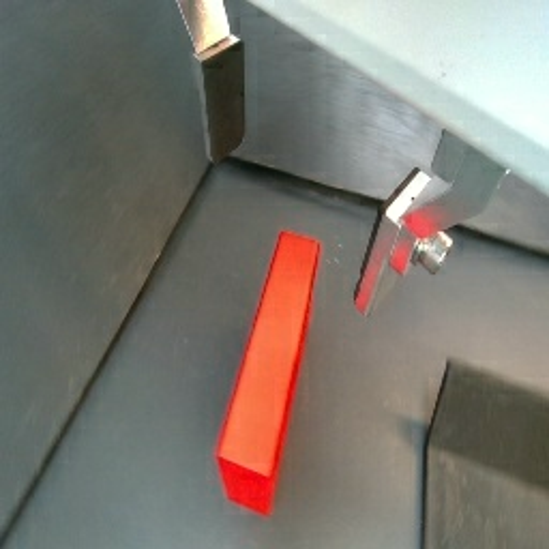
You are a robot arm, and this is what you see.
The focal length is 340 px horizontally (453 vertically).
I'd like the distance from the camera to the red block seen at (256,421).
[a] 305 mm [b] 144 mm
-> b
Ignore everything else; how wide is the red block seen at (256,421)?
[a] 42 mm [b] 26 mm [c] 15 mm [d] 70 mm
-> b
